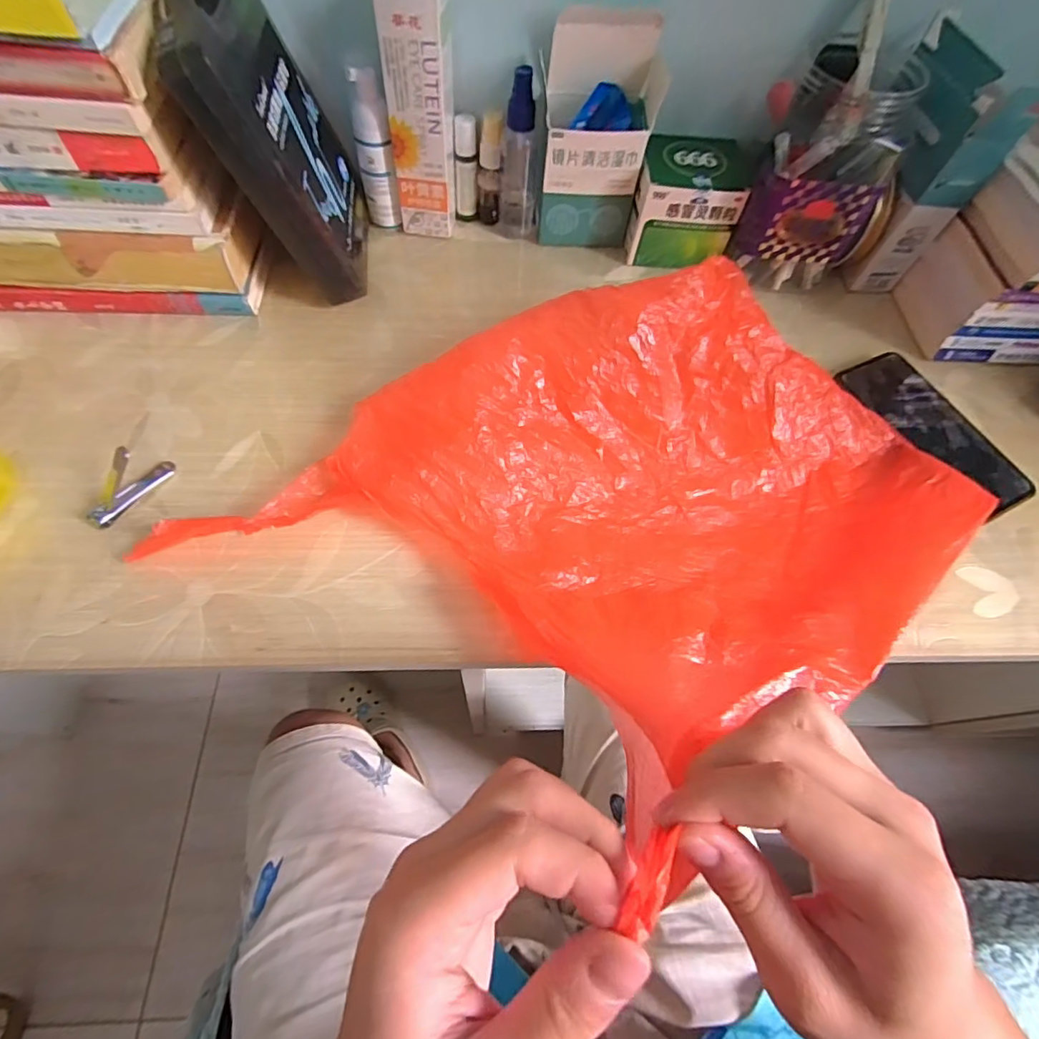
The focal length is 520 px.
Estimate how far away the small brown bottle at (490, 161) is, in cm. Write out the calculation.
Edges: (493, 111), (486, 224)
Physical size ≈ 10.1 cm
Size in the image = sqrt((493 - 486)^2 + (224 - 111)^2) = 113 px
Distance = focal length * physical size / size in the image = 520 * 10.1 / 113 = 46.5 cm
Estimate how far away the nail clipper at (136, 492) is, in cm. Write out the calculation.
Edges: (127, 448), (94, 525)
Physical size ≈ 5.4 cm
Size in the image = sqrt((127 - 94)^2 + (525 - 448)^2) = 84 px
Distance = focal length * physical size / size in the image = 520 * 5.4 / 84 = 33.4 cm
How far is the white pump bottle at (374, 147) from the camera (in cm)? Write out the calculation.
Edges: (362, 67), (385, 229)
Physical size ≈ 13.7 cm
Size in the image = sqrt((385 - 362)^2 + (229 - 67)^2) = 164 px
Distance = focal length * physical size / size in the image = 520 * 13.7 / 164 = 43.4 cm
